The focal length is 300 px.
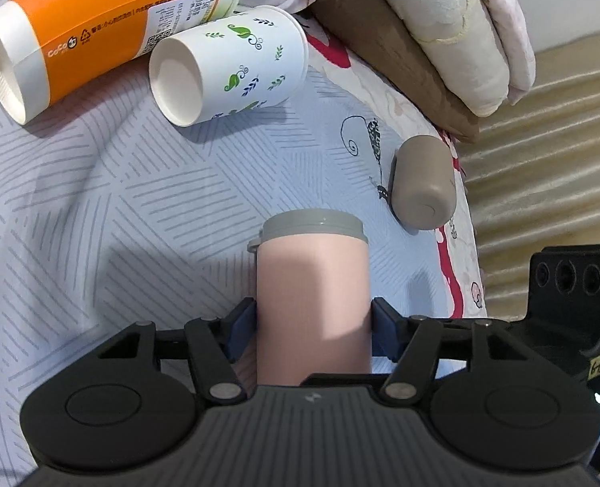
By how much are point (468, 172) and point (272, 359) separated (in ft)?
3.99

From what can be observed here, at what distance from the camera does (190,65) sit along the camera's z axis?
117mm

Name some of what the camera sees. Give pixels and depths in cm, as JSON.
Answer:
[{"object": "pink cup", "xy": [312, 300], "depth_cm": 12.8}, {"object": "bed", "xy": [107, 212], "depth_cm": 11.7}]

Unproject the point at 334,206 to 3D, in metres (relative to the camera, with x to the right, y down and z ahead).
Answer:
(0.028, -0.031, 0.247)

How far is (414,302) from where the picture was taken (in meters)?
0.33

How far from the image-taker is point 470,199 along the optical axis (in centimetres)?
102.1

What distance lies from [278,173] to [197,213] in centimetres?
7.3

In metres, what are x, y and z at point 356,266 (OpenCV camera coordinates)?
(0.026, 0.011, 0.137)

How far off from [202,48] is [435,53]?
491 millimetres

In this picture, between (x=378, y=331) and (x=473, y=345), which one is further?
(x=378, y=331)

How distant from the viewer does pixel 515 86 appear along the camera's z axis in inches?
20.27

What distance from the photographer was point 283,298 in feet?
0.43

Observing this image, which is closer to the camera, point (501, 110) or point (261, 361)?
point (261, 361)

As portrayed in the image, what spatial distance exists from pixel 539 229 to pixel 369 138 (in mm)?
840

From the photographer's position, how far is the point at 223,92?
0.13 m

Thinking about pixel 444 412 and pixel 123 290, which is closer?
pixel 444 412

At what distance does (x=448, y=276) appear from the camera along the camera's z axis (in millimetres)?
516

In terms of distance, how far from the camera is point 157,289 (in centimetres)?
12.9
